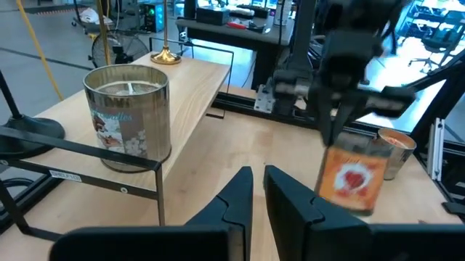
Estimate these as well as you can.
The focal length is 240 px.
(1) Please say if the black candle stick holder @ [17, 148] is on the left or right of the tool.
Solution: Looks like left.
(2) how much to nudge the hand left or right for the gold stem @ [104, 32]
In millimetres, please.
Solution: I'd say 209 mm left.
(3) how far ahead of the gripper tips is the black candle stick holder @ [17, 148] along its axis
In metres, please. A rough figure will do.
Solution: About 0.12 m along the axis.
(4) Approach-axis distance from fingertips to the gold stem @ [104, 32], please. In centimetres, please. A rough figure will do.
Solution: It's 29 cm.
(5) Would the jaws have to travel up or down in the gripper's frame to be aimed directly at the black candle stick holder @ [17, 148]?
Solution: It's down in the gripper's frame.
